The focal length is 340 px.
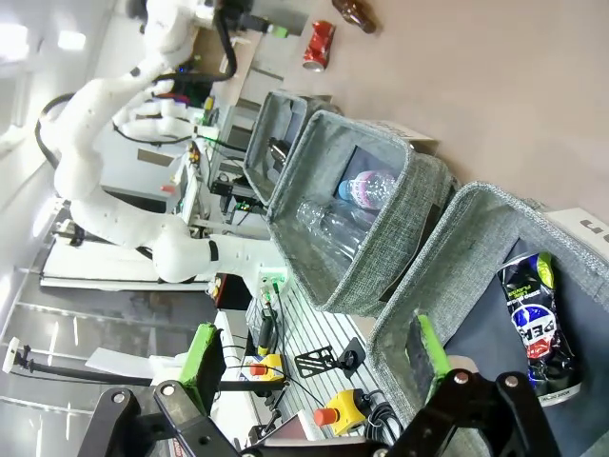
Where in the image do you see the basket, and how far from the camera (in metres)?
(504, 214), 0.308 metres

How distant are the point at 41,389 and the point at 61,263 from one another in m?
1.381

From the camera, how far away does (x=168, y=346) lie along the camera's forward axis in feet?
12.197

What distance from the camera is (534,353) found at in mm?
227

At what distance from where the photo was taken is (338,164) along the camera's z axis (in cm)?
60.4

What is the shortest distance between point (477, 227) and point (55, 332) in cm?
413.5

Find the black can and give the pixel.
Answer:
[537,319]

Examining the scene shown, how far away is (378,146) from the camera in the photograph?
0.516 meters

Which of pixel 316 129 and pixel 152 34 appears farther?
pixel 152 34

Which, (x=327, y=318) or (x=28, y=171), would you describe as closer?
(x=327, y=318)

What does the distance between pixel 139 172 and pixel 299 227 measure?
533.3cm

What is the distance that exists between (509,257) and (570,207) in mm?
82

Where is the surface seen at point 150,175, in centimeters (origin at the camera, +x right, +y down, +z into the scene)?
(-252.6, -96.7, 521.9)

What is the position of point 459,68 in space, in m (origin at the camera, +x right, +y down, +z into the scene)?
(0.209, -0.225, 0.398)

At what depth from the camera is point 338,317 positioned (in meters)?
0.792

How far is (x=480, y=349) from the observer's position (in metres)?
0.320

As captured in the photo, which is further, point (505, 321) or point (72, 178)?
point (72, 178)

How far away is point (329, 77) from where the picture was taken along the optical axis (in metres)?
0.712

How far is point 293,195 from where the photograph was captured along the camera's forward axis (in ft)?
2.071
